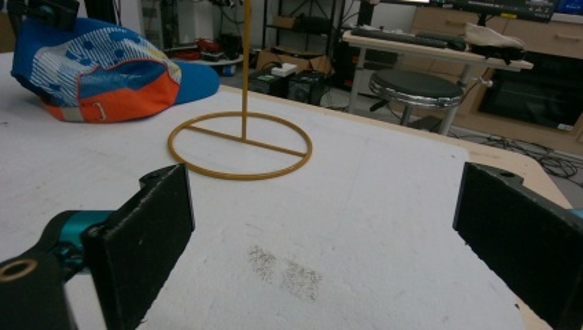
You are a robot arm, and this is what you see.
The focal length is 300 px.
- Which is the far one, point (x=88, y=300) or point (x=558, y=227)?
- point (x=88, y=300)
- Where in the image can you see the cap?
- (x=103, y=68)
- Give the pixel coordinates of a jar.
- no jar in this image
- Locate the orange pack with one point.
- can't see any orange pack
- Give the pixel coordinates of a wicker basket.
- not found
